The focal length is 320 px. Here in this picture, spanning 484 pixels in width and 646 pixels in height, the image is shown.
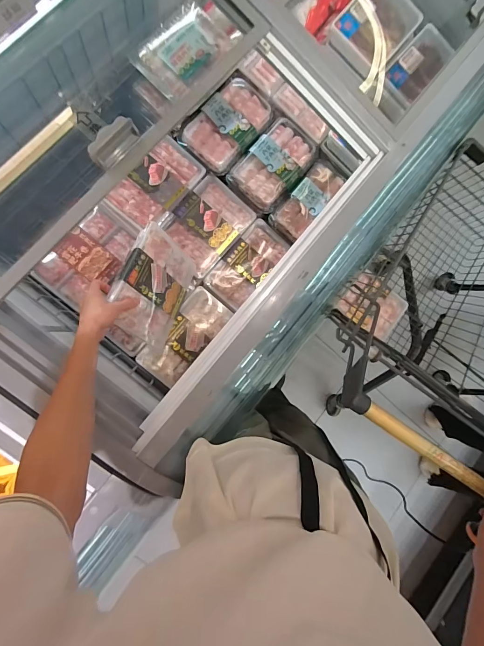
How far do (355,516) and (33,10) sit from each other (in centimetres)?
94.3

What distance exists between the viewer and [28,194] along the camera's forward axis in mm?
801

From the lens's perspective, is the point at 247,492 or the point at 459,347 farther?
the point at 459,347

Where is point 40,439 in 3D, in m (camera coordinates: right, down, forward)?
(-0.238, 0.138, 0.378)

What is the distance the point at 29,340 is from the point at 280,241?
599mm

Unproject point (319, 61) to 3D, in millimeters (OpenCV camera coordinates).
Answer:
(144, -483, 595)

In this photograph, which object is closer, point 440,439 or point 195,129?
point 195,129

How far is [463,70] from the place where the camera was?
0.66 metres

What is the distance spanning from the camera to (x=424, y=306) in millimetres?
1108

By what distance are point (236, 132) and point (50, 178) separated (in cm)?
49.1

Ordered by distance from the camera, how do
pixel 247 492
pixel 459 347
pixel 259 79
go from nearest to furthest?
1. pixel 247 492
2. pixel 259 79
3. pixel 459 347

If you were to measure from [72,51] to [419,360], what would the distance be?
4.046 ft

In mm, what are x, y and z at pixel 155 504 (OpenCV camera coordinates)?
(-155, 324, 570)

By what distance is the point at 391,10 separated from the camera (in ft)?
3.01

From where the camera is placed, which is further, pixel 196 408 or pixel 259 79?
pixel 259 79

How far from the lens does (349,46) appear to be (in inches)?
34.72

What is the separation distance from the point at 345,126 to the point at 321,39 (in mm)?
585

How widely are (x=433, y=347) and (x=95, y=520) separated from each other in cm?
103.6

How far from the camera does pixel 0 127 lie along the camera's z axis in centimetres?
64.6

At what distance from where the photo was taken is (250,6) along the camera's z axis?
0.56m

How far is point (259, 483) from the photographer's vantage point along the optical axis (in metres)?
0.41

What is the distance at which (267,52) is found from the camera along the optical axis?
588mm

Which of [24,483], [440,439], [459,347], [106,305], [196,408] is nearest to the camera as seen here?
[24,483]
